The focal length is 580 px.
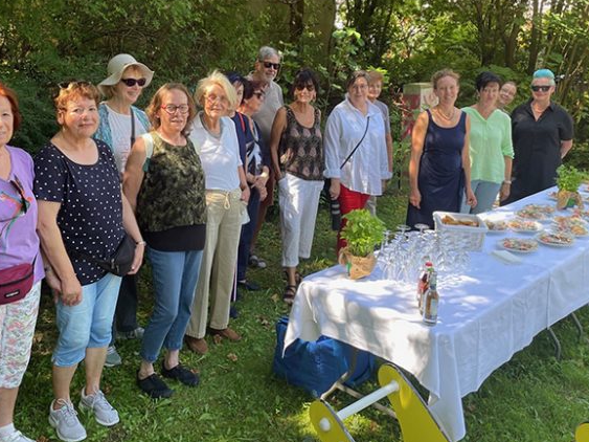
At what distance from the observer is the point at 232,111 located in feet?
12.9

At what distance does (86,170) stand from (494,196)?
3893 mm

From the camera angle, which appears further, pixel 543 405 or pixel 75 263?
pixel 543 405

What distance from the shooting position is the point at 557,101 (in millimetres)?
11810

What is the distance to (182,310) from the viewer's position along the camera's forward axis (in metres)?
3.26

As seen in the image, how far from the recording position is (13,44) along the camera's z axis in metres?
5.10

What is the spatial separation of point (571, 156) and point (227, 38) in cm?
843

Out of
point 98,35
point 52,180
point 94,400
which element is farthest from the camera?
point 98,35

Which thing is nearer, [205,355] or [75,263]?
[75,263]

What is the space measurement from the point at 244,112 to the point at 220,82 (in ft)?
3.66

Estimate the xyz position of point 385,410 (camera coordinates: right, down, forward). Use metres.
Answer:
(0.49, 1.01, 3.11)

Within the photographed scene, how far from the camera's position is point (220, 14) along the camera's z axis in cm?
636

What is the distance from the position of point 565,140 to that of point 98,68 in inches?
174

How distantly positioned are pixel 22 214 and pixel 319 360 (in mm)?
1756

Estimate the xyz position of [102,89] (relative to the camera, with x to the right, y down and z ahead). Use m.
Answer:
(-1.09, -0.74, 3.24)

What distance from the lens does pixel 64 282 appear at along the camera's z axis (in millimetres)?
2477

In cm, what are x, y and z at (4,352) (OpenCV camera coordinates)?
(-124, 56, 244)

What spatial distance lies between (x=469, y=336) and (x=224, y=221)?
162 centimetres

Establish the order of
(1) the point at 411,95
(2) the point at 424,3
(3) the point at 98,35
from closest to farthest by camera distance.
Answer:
(3) the point at 98,35 < (1) the point at 411,95 < (2) the point at 424,3

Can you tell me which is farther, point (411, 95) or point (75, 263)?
point (411, 95)

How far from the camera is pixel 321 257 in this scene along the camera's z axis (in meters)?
6.03

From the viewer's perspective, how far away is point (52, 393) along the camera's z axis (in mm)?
3192

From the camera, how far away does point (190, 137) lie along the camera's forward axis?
3.36 m
